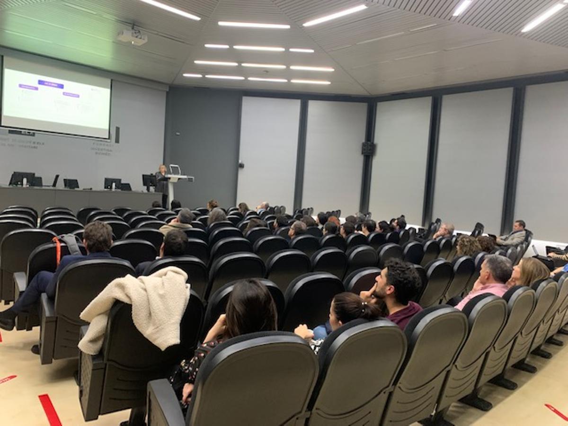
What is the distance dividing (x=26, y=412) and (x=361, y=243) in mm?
4364

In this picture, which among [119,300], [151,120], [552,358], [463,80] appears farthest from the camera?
[151,120]

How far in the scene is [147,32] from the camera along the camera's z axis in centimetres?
940

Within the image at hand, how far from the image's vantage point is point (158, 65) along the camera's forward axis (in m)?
12.2

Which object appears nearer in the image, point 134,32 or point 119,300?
point 119,300

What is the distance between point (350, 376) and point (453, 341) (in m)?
0.76

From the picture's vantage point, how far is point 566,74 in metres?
10.3

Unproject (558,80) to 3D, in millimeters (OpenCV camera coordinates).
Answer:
(6953, -3348, 10430)

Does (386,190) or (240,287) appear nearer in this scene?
(240,287)

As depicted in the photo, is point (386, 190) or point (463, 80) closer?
point (463, 80)

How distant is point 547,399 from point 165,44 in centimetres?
1030

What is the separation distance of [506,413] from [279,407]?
217 centimetres

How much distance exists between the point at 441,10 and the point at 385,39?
1.79m

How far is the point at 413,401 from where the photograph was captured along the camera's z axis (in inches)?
83.5

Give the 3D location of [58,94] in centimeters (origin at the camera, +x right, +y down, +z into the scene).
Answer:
(-663, -349, 1214)

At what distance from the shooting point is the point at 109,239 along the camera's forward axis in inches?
120

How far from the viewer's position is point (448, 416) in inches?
109

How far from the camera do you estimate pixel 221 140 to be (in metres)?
15.1

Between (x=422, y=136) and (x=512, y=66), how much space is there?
3751 mm

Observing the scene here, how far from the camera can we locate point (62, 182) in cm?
1254

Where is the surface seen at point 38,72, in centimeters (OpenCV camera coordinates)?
(-701, -401, 1175)

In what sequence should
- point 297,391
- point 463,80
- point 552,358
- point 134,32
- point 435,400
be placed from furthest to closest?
point 463,80 → point 134,32 → point 552,358 → point 435,400 → point 297,391

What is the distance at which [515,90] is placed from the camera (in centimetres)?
1127
